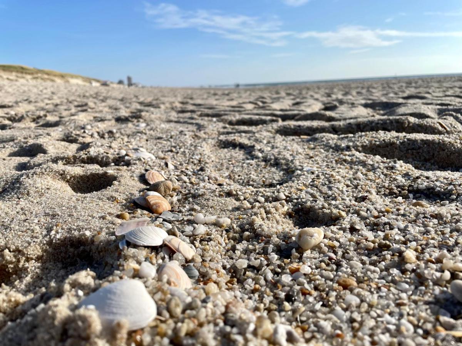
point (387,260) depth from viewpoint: 5.6 in
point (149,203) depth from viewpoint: 7.6 in
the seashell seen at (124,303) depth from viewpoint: 4.4 in
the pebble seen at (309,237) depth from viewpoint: 6.1 in
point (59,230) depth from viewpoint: 6.4 in
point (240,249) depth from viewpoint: 6.3 in
